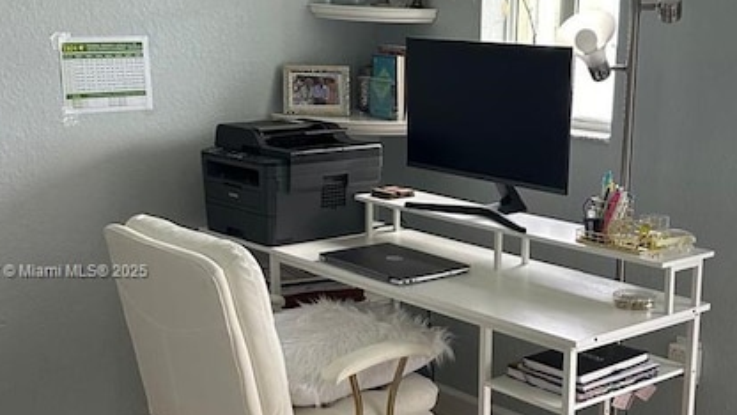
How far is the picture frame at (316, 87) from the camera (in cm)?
354.3
